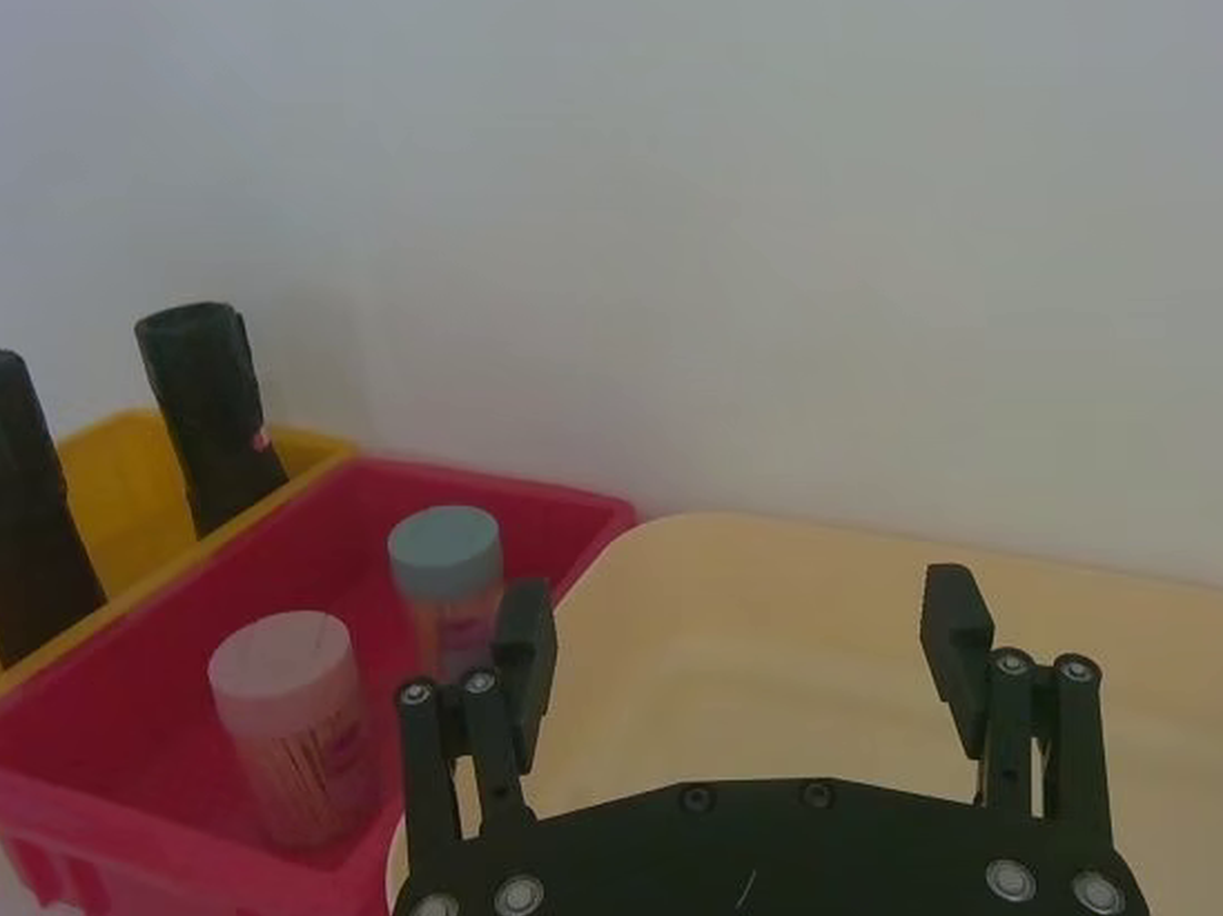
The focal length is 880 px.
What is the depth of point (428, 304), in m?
0.46
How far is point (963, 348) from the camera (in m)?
0.37
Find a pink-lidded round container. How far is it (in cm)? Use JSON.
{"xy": [286, 685], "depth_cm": 30.9}
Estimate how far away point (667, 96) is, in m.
0.37
